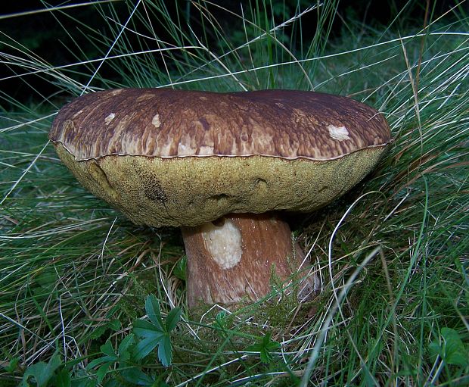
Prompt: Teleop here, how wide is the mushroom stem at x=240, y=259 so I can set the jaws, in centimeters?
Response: 7.3 cm

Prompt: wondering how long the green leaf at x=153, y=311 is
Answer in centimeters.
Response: 2.0 cm

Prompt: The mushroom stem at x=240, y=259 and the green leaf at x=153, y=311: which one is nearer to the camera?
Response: the green leaf

